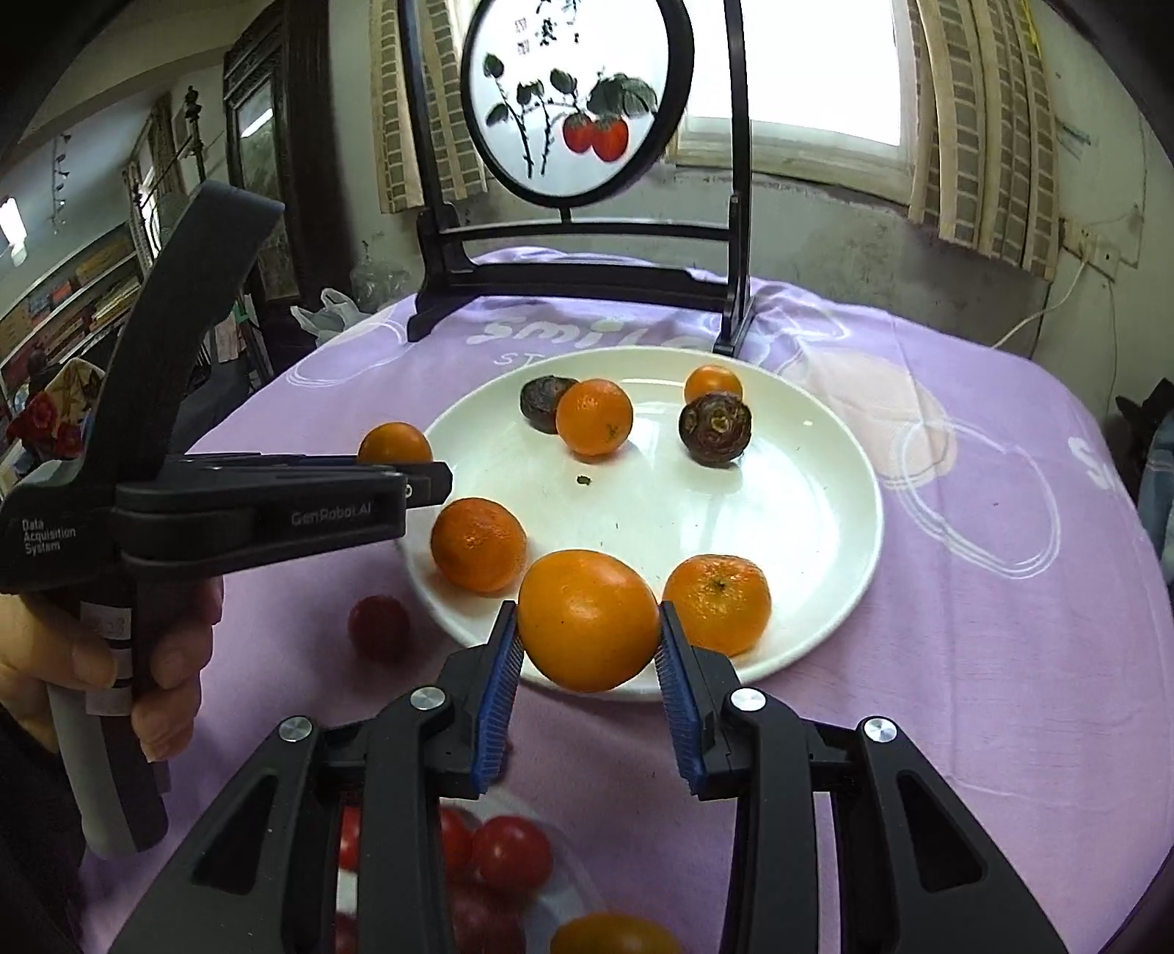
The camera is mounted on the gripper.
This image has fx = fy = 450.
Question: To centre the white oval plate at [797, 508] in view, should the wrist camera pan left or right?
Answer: right

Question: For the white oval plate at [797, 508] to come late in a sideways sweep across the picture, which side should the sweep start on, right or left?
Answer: left

